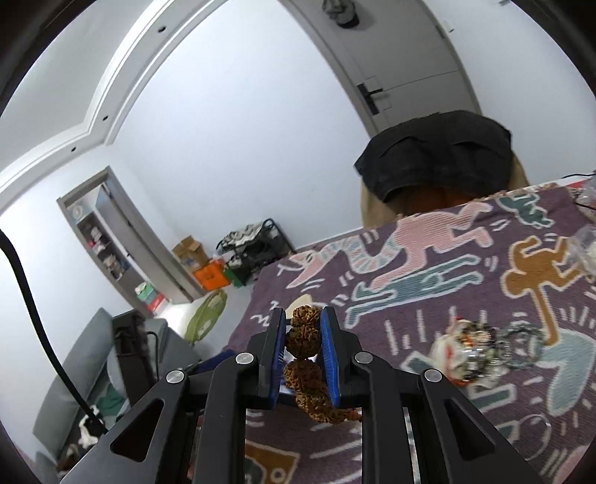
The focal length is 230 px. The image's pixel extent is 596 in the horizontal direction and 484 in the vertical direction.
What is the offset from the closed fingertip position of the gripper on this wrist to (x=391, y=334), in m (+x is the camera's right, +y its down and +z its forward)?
(0.121, 0.069, 0.153)

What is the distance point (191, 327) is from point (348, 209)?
198.0 cm

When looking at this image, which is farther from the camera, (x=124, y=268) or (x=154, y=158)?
(x=124, y=268)

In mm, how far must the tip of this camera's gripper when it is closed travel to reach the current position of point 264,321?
342

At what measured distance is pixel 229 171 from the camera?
5.826ft

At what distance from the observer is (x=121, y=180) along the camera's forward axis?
2043mm

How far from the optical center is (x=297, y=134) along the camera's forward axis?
58.42 inches

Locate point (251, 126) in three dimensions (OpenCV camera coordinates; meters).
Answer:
(-0.381, -0.983, 1.504)

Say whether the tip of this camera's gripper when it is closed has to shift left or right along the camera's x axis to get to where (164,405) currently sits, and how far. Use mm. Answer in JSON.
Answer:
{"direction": "left", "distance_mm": 44}

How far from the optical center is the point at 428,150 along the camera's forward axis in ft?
1.629

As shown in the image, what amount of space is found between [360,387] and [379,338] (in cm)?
24.7

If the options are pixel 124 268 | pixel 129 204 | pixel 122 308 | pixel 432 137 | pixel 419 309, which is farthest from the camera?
pixel 124 268

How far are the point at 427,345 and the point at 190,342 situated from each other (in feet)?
7.332

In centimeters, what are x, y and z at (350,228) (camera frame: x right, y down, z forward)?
(40.5, -22.9, 187.7)

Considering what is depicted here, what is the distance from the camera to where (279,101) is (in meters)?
1.349

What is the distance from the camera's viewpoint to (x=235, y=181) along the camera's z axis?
1826 millimetres

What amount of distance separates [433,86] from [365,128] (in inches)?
23.38

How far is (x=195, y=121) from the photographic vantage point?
1526 mm

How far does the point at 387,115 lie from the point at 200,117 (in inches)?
56.82

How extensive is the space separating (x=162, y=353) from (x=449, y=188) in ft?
5.571

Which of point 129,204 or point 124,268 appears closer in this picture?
point 129,204

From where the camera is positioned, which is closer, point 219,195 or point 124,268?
point 219,195

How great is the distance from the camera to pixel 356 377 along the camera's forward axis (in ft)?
0.233

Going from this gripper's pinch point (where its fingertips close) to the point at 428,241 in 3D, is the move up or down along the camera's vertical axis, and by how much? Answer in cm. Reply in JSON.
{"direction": "up", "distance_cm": 6.4}

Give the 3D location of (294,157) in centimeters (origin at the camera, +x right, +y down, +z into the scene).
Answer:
(-5.4, -73.7, 159.8)

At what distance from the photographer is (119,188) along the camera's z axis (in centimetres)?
196.9

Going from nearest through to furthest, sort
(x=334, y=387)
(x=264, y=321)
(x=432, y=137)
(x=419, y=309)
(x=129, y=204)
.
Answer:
(x=334, y=387) < (x=419, y=309) < (x=264, y=321) < (x=432, y=137) < (x=129, y=204)
